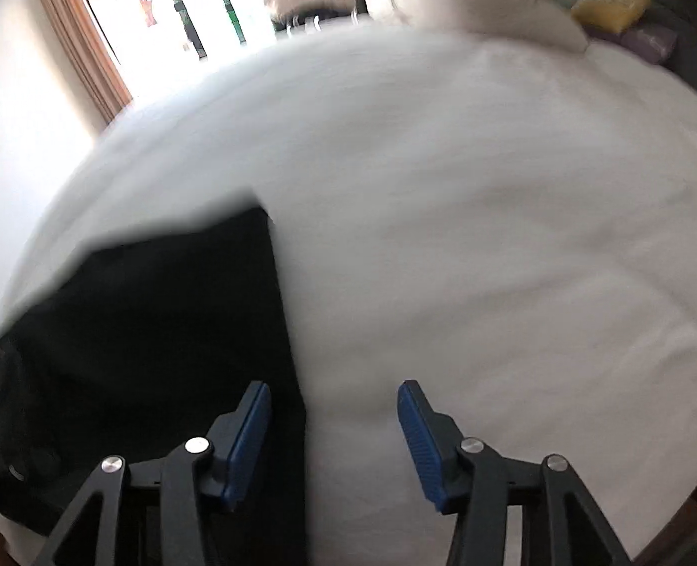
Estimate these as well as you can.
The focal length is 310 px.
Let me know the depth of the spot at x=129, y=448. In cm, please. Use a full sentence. The spot at x=129, y=448 has a depth from the camera of 13.4 cm.
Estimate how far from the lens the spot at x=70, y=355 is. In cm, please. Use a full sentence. In this image, the depth of the spot at x=70, y=355 is roughly 16.1 cm.
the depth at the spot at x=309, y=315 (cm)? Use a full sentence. The spot at x=309, y=315 has a depth from the camera of 16.8 cm.
